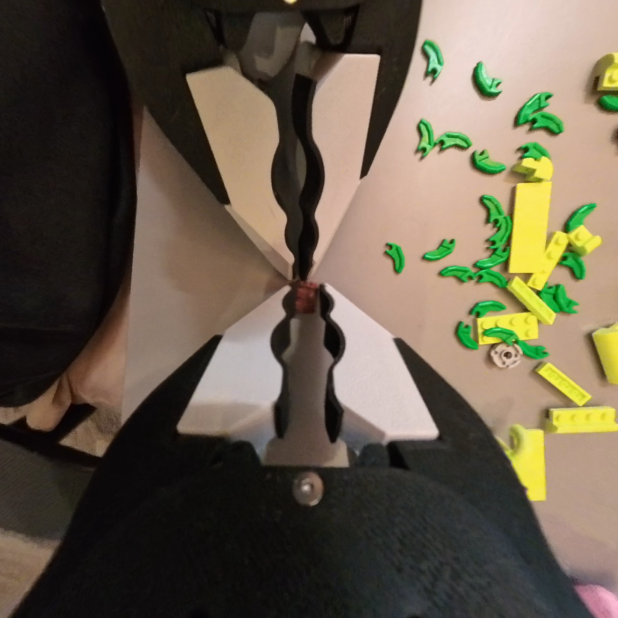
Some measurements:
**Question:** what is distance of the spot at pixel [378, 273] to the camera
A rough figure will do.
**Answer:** Roughly 16 cm

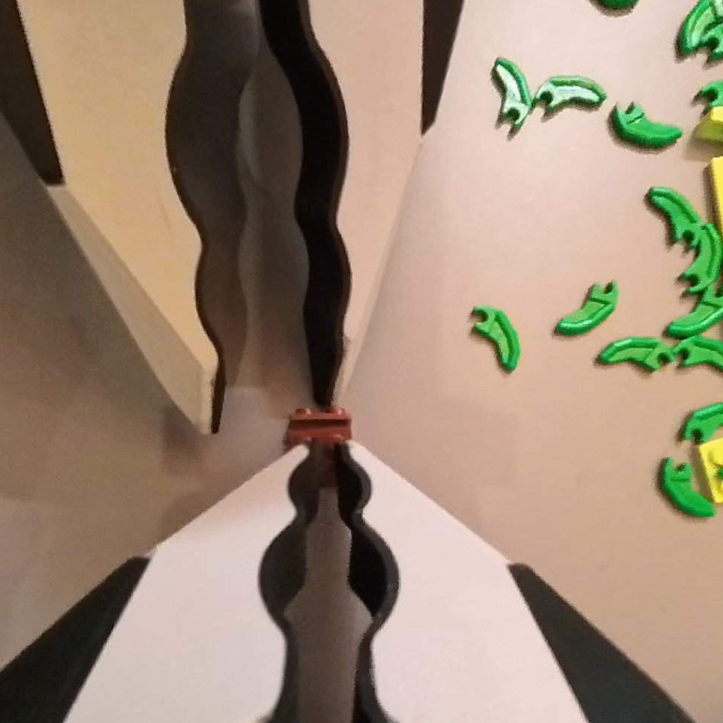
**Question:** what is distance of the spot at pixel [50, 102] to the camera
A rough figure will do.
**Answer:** Roughly 10 cm

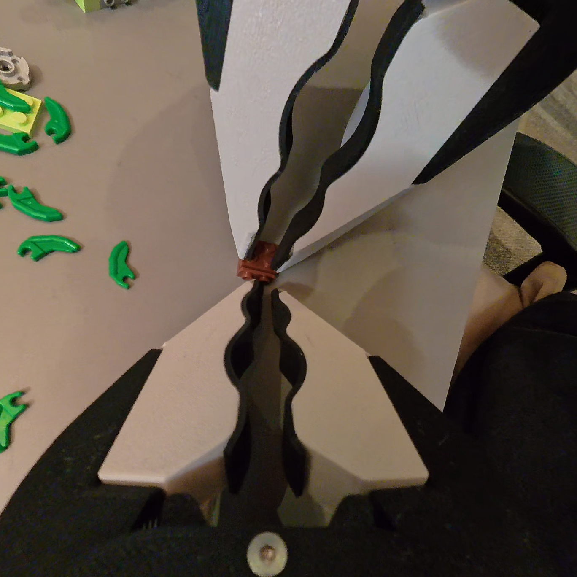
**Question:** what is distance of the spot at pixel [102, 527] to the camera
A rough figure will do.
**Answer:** Roughly 5 cm

